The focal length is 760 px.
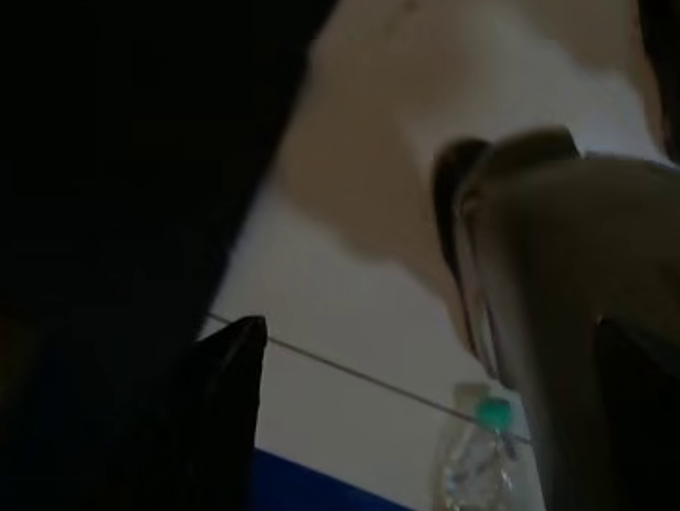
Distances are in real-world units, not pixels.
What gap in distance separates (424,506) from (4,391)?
12.97 inches

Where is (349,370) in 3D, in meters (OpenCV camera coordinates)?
(0.008, 0.091, 0.595)

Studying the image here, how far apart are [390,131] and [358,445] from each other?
9.82 inches

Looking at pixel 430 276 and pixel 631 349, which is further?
pixel 430 276

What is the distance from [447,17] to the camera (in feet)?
1.746

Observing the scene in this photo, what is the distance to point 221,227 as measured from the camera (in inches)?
22.20

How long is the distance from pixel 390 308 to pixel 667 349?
0.493 meters

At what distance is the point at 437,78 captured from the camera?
0.543 meters

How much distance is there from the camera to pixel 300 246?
22.66 inches

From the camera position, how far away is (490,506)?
0.602 metres

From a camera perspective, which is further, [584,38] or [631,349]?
[584,38]

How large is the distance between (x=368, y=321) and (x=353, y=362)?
0.035 m

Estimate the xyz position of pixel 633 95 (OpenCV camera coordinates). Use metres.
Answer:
(0.217, -0.118, 0.547)

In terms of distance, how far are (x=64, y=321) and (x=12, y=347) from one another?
58 millimetres

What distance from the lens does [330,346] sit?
59.2 centimetres

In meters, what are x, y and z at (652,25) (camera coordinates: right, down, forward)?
(0.223, -0.164, 0.524)

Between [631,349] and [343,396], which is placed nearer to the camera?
[631,349]

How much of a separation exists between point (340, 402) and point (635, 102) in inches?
12.66

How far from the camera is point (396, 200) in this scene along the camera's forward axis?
56.8 centimetres

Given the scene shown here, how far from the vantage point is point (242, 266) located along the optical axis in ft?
1.884

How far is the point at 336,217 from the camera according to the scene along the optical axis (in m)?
0.571
